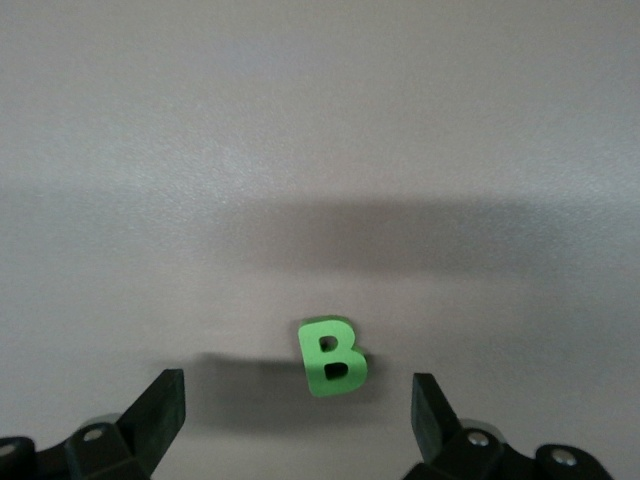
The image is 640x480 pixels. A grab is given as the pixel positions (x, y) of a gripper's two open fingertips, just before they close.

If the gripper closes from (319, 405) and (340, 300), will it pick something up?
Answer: Yes

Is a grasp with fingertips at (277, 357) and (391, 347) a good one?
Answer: Yes

